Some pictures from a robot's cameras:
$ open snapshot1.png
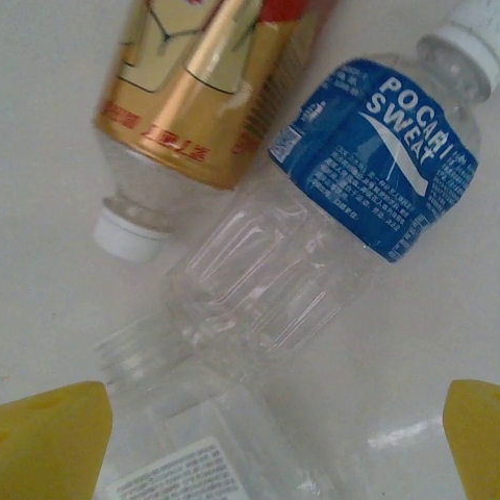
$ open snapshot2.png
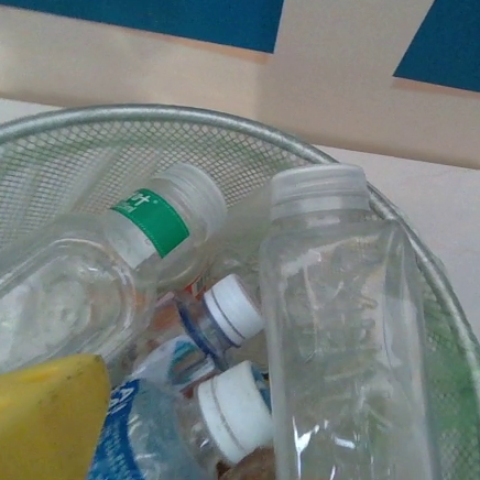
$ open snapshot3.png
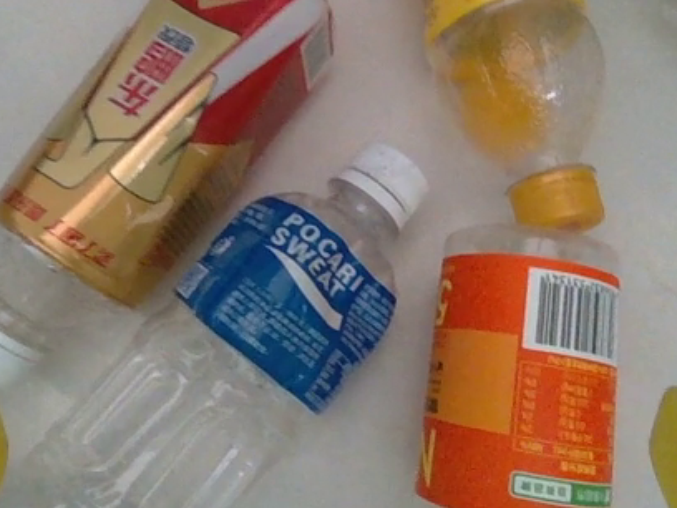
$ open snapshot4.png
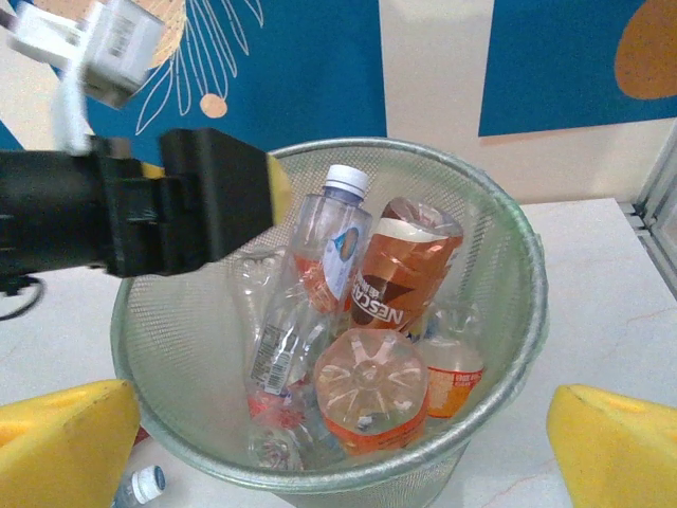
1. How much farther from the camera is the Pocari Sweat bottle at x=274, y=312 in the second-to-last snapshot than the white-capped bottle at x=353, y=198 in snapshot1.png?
6.8 centimeters.
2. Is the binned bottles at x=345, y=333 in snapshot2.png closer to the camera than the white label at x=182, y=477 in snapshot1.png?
Yes.
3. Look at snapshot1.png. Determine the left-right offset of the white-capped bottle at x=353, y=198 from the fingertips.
2.4 centimeters right.
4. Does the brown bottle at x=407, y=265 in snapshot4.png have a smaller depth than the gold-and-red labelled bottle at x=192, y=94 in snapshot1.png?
No.
